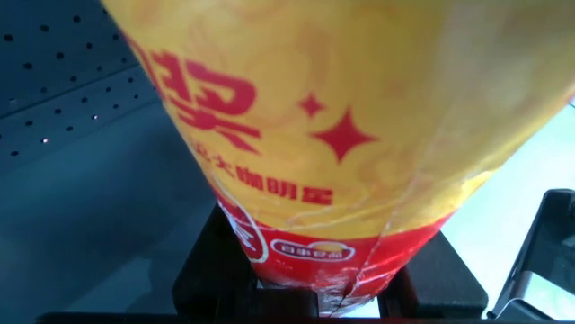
1. Could you estimate how far the point at (40, 140) is from the camera, in cm? Answer in a sentence.
The camera's distance to the point at (40, 140) comes out to 28.4 cm.
2. Along the viewing direction, how far away is the point at (42, 99), in cm? Answer in a sentence.
The camera is separated from the point at (42, 99) by 26.5 cm.
3. depth of the point at (151, 109)
Give it in cm. Answer in a sentence.
The estimated depth of the point at (151, 109) from the camera is 35.0 cm.
